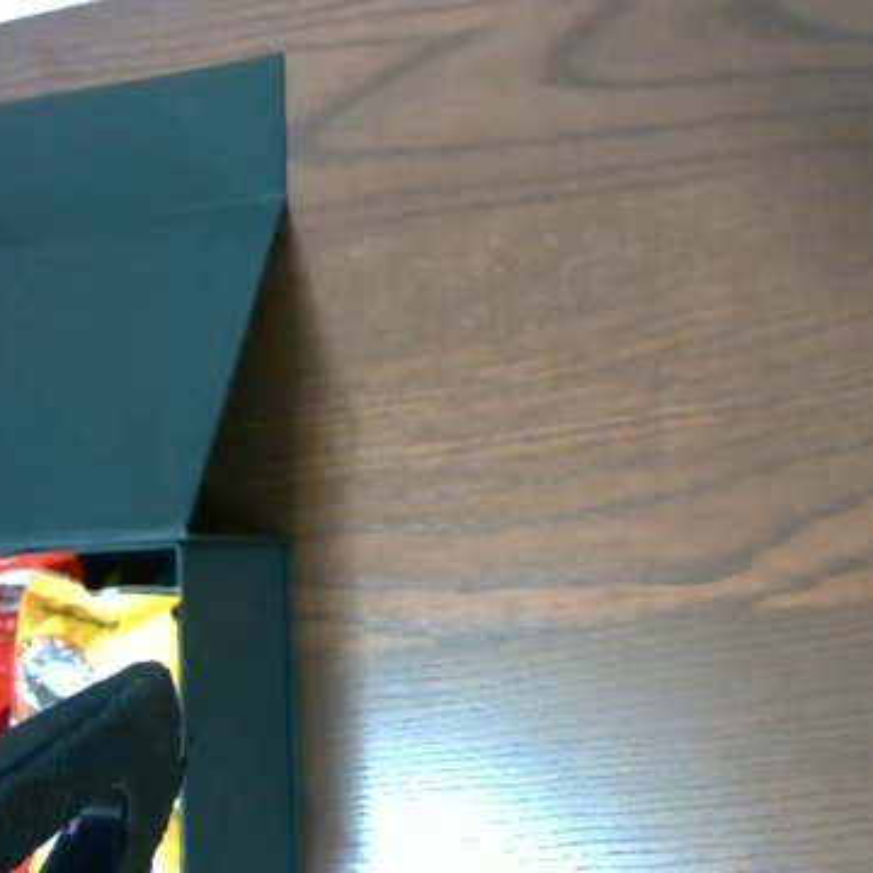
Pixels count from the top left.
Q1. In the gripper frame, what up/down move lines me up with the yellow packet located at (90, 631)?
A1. 4.6 inches down.

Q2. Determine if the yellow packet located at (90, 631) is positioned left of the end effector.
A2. Yep.

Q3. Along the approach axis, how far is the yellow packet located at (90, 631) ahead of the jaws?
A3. 6.3 inches.

